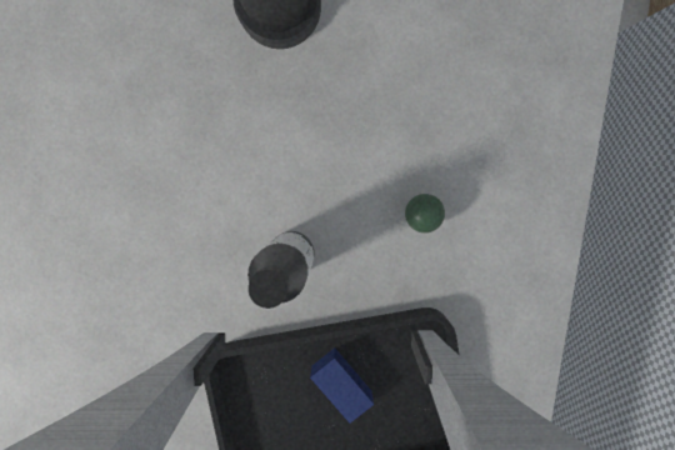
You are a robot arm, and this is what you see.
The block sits 32.5 centimetres from the gripper's fingertips.
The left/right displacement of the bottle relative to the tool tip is 4.2 centimetres left.
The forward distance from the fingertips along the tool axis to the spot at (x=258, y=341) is 28.8 centimetres.
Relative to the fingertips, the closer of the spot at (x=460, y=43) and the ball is the ball.
